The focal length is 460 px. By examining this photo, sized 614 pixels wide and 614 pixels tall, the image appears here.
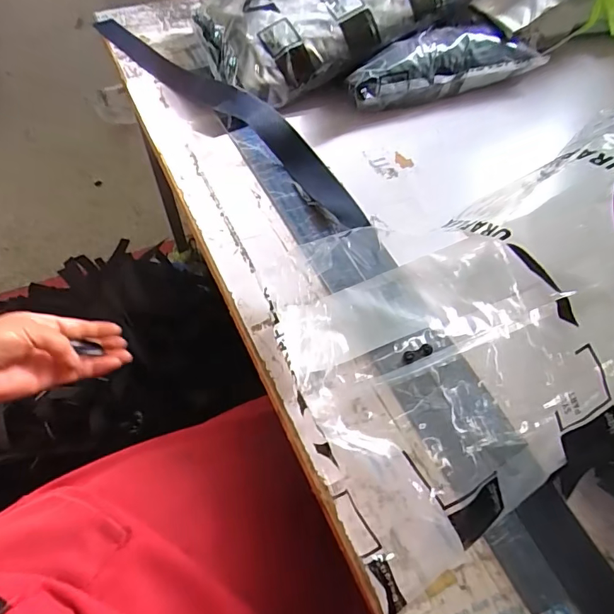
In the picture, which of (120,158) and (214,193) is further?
(120,158)

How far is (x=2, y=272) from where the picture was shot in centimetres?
136.3

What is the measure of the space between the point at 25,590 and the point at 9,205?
1.41 m

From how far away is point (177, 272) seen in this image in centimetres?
95.0

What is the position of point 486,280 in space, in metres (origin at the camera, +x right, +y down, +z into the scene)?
(0.177, -0.026, 0.449)

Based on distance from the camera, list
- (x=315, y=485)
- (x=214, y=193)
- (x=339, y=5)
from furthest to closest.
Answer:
(x=339, y=5)
(x=214, y=193)
(x=315, y=485)

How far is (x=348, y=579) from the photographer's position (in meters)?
0.40

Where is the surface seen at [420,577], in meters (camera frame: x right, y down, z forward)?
(0.076, 0.181, 0.305)

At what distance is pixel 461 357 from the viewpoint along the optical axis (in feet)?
1.32

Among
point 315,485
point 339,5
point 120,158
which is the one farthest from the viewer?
point 120,158

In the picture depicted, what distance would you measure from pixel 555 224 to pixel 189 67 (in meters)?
0.55

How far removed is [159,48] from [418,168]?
1.474 feet

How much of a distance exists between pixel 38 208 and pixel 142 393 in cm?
95.3

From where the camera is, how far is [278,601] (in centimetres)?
38.8

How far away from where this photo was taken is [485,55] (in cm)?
60.5

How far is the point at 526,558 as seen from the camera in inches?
12.39

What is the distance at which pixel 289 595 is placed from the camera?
0.39 metres

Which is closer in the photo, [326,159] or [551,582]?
[551,582]

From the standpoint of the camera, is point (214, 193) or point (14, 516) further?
point (214, 193)

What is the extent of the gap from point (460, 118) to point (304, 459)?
49.5 cm

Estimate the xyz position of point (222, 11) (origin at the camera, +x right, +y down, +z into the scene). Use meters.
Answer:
(-0.117, -0.406, 0.628)

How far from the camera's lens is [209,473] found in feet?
1.32

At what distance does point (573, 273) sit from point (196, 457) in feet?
1.33
